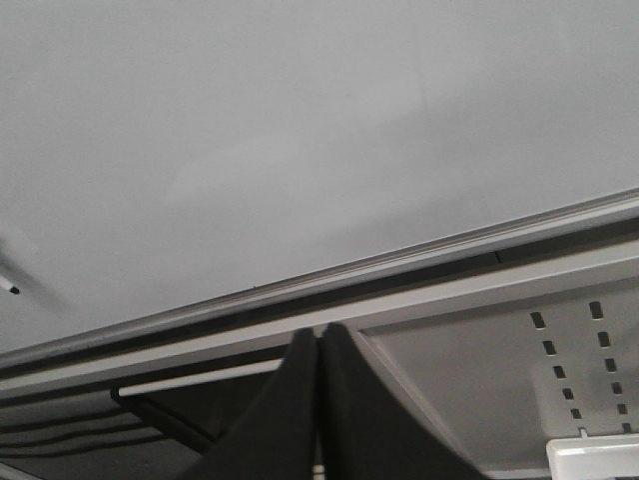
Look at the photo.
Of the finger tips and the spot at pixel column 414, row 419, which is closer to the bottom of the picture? the spot at pixel column 414, row 419
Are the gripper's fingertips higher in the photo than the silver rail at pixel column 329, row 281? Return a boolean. false
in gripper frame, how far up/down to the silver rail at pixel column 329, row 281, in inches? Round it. down 3
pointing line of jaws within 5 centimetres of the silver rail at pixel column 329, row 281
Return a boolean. false
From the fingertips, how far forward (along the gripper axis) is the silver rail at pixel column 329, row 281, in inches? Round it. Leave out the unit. 9
